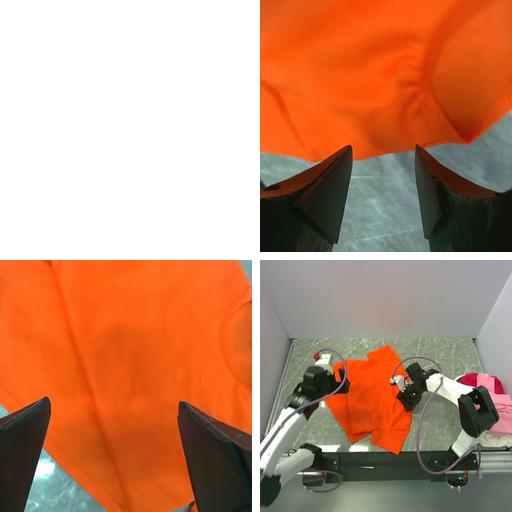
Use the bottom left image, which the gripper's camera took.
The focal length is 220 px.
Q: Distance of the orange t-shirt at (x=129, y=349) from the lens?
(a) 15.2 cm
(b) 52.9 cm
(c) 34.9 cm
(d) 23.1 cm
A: c
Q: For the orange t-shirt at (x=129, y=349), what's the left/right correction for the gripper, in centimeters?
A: 1.4 cm right
